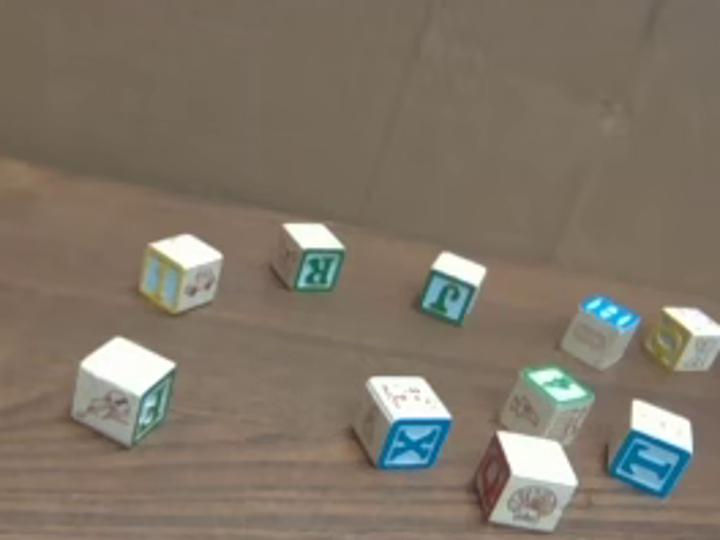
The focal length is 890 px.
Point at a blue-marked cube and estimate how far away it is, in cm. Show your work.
Position in the image: (655, 445)
Edges: (633, 486), (670, 413)
Apparent size = √((670 - 633)² + (486 - 413)²) = 82 px
Actual size ≈ 4.1 cm
Depth = focal length × actual size / apparent size = 890 × 4.1 / 82 = 44.5 cm
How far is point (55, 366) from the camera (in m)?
0.410
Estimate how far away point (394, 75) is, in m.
0.591
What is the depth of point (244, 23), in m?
0.573
